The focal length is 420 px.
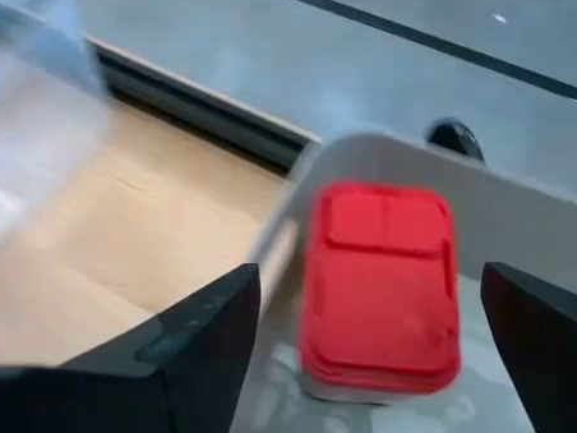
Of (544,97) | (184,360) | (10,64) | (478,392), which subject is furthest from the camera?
(544,97)

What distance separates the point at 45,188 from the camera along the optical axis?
0.250 metres

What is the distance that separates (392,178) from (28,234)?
0.196 metres

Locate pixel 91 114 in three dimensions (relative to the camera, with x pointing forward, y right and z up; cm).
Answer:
(27.5, -12.3, 6.4)

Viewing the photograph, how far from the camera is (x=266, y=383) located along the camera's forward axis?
0.187 m

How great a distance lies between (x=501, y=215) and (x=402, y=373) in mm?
83

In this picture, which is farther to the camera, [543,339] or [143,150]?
[143,150]

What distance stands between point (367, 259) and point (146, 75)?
0.669ft

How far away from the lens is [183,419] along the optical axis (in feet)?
0.220

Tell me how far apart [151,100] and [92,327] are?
5.50 inches

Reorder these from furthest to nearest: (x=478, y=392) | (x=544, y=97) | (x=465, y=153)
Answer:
(x=544, y=97), (x=465, y=153), (x=478, y=392)

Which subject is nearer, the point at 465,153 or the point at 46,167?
the point at 465,153

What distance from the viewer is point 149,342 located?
0.068 meters

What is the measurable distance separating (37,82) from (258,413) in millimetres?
252

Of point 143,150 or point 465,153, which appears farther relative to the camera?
point 143,150

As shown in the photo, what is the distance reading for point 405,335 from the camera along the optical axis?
4.82 inches

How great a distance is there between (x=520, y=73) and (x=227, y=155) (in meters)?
1.044

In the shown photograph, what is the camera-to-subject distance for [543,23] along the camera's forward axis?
108.6 centimetres

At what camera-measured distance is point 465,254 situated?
0.626 ft

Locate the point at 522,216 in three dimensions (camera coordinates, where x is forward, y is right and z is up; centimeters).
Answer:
(15.8, 9.4, 0.0)

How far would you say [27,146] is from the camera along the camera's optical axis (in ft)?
0.868

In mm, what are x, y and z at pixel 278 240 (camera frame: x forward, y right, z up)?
(153, -3, -9)

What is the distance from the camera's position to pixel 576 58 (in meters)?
1.022
